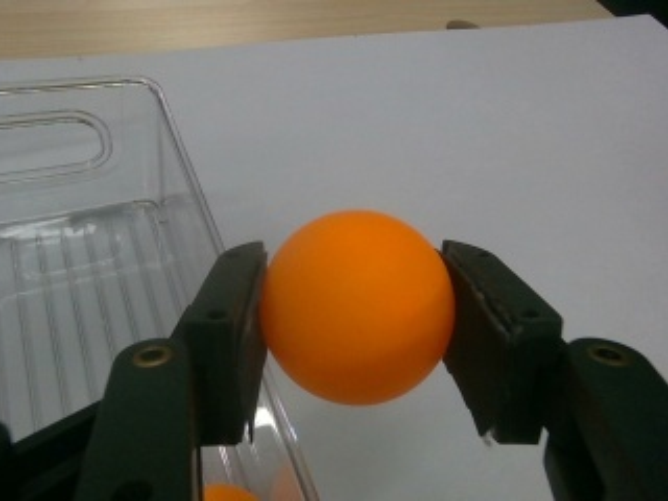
> Not the pixel distance, the real one: how far is the orange ball at column 355, row 303 from pixel column 466, row 63?
0.357 meters
> Not the pixel distance, the real one: how far is pixel column 516, row 257 from pixel column 360, row 159?
0.110 meters
> Not the pixel distance, the real one: how far is pixel column 554, row 358 from pixel column 577, row 197?
0.288 meters
> Not the pixel distance, the real one: how far is pixel column 216, row 36 from pixel column 614, row 295?
0.330 meters
> Say which is nearer to the lens: pixel column 516, row 257 or the orange ball at column 355, row 303.
the orange ball at column 355, row 303
> Please report the distance between the lens and pixel column 466, row 63.
0.375 meters
